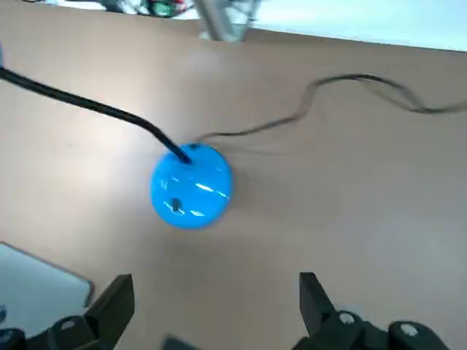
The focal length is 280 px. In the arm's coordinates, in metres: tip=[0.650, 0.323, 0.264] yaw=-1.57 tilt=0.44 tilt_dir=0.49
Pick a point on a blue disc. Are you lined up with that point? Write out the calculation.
Blue disc: pixel (190, 193)
Going straight down, the gripper lands at: (269, 262)
Gap right in the picture ~ -0.109 m
Gap up in the picture ~ 0.098 m
Picture right, in the arm's axes = (cos(yaw), sin(yaw)) = (cos(-1.57), sin(-1.57)) = (0.001, -1.000)
Picture up, in the arm's axes = (-sin(yaw), cos(yaw)) = (1.000, 0.001)
Move = gap right * picture right + gap up * picture up = -0.109 * (0.001, -1.000) + 0.098 * (1.000, 0.001) = (0.098, 0.109) m
Target = tip + move = (0.650, 0.323) + (0.098, 0.109) = (0.748, 0.432) m
Distance to move = sqrt(0.098**2 + 0.109**2) = 0.147 m
Lined up (within 0.02 m)? 0.147 >= 0.02, so no
